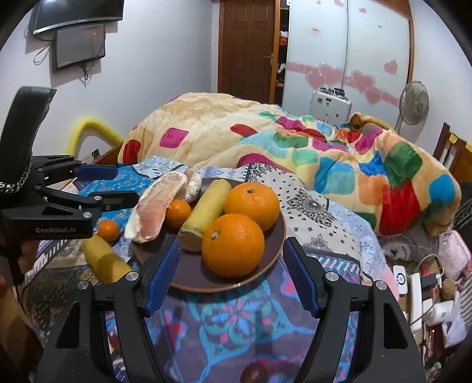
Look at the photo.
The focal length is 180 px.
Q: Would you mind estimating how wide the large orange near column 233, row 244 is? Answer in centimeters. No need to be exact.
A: About 6 cm
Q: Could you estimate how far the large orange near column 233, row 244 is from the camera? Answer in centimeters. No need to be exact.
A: About 15 cm
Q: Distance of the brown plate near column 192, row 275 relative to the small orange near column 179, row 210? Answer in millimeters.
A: About 80 mm
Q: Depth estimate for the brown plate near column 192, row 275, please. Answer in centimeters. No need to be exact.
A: About 17 cm
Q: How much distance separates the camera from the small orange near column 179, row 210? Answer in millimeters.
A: About 215 mm
